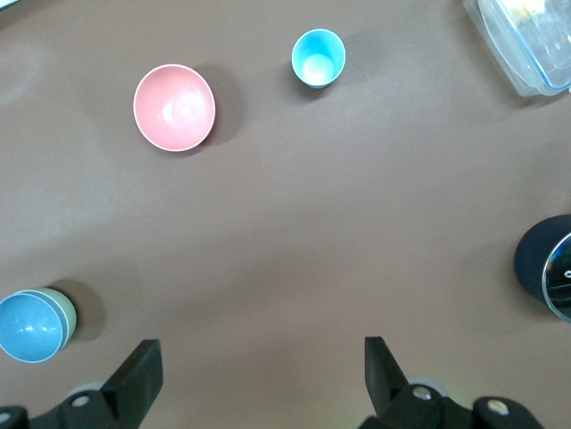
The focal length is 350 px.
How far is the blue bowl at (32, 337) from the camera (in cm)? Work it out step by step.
Physical span ≈ 12.4 cm
Edge pixels: (32, 295), (32, 362)
Span in the image = 362 − 295 = 67 px
Depth = focal length × physical span / span in the image = 350 × 12.4 / 67 = 64.8 cm
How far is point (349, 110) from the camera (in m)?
0.580
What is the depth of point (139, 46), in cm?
59.3
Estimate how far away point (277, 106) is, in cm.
58.9
